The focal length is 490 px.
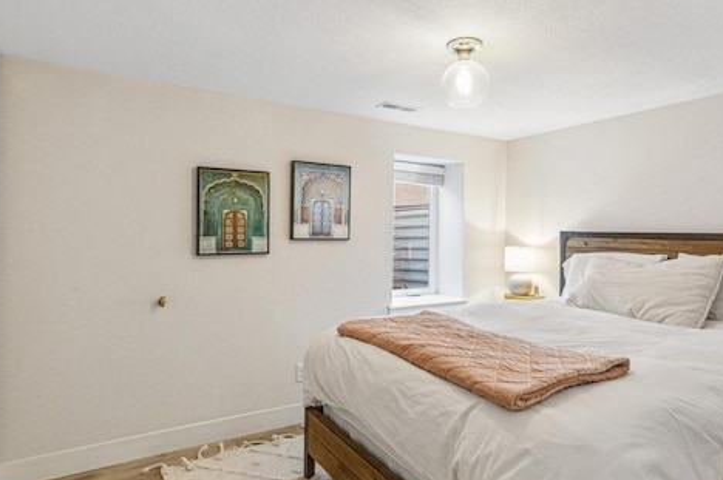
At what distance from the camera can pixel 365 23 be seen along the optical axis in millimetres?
2071

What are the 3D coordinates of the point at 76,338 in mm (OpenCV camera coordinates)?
(-1537, 534, 2784)

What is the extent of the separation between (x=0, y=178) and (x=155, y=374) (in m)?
1.32

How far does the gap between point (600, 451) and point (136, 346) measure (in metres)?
2.56

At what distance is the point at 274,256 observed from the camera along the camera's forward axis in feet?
11.0

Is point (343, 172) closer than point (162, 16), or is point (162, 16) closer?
point (162, 16)

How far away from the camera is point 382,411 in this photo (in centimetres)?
187

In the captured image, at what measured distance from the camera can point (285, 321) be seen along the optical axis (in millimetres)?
3386

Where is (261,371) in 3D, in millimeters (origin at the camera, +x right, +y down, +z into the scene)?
(-647, 865, 3301)

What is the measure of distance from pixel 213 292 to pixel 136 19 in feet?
5.35

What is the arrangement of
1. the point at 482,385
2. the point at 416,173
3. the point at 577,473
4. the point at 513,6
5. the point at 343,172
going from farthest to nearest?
1. the point at 416,173
2. the point at 343,172
3. the point at 513,6
4. the point at 482,385
5. the point at 577,473

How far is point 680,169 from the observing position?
304 cm

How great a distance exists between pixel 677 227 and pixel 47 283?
12.3 feet

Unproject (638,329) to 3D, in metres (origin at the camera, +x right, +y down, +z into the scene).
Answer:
(1.40, 0.45, 2.38)

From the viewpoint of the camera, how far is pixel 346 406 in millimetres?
2135

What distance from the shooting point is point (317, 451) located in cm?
247

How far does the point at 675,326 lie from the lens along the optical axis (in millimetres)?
2419

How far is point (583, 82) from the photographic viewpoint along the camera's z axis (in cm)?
273

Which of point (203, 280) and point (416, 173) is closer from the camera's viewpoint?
point (203, 280)

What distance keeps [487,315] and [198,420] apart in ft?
6.17

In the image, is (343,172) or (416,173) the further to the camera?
(416,173)

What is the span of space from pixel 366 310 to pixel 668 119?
248 cm

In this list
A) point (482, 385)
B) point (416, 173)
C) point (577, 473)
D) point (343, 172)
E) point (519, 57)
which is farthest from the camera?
point (416, 173)
